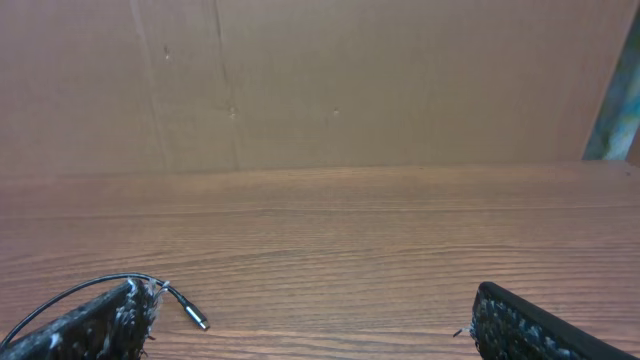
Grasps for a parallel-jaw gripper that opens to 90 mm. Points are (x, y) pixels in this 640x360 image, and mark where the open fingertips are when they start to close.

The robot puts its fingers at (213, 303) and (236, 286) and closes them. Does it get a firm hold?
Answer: No

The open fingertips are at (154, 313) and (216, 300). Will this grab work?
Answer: Yes

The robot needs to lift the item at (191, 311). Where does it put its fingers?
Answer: [[169, 314], [195, 296]]

